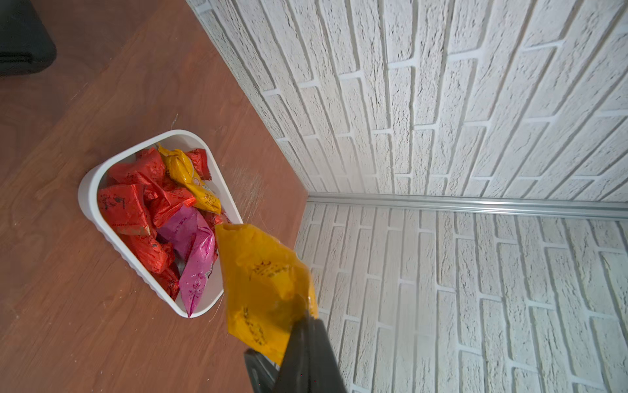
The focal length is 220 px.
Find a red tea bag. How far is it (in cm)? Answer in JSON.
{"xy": [121, 199], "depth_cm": 24.0}
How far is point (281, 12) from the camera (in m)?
0.374
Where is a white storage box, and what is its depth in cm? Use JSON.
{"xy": [182, 140], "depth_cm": 31.6}
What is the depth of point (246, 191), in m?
0.522
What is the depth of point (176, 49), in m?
0.360
